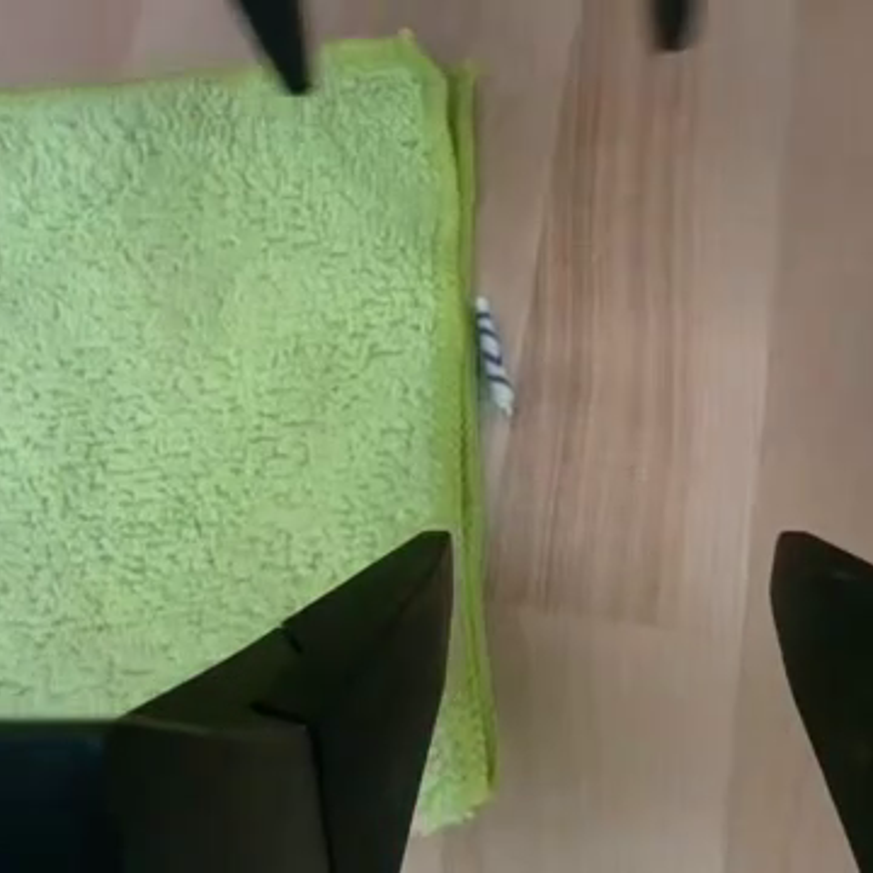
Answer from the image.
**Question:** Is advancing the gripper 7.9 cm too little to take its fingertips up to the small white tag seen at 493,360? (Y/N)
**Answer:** N

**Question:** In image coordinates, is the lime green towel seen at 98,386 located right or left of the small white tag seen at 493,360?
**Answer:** left

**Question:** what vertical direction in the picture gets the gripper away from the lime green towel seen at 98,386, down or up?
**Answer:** down

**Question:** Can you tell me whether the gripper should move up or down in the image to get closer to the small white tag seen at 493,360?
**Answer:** up

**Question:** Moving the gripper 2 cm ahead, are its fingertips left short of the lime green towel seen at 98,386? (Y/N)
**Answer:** Y

